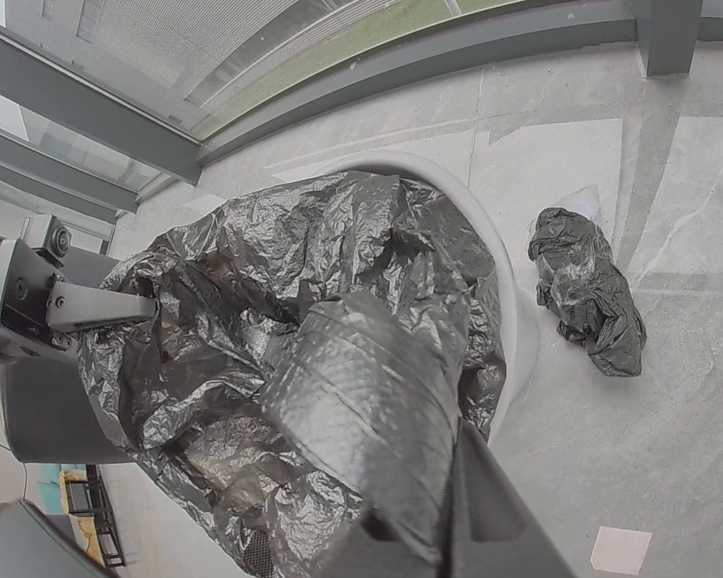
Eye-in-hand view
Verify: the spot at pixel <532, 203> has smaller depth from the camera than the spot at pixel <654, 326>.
No
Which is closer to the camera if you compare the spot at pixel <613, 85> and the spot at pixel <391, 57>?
spot at pixel <613, 85>
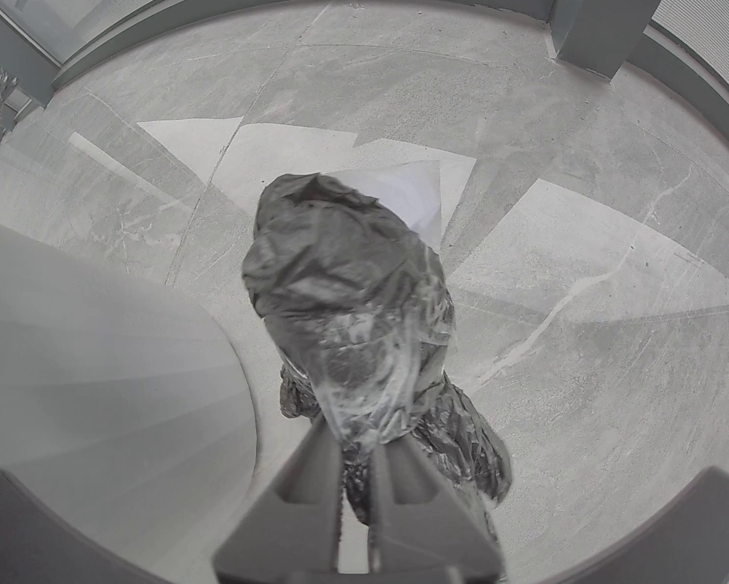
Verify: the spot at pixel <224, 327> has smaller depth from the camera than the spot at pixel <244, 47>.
Yes
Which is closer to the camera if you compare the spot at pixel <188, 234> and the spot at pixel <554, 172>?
spot at pixel <554, 172>
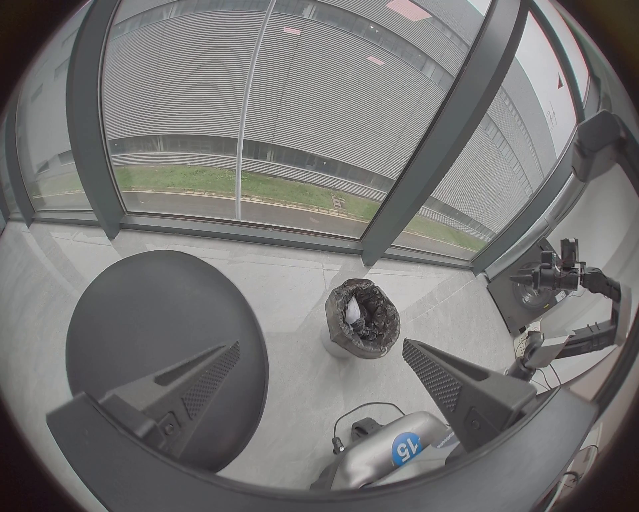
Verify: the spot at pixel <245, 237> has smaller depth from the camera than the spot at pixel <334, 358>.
No
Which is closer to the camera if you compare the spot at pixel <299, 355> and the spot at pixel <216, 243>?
spot at pixel <299, 355>
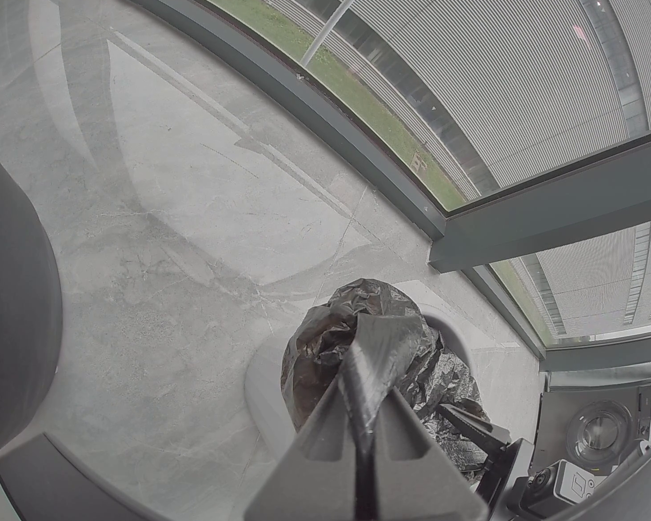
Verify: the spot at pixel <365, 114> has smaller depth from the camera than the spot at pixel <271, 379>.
No
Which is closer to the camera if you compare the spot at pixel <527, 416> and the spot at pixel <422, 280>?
spot at pixel <422, 280>
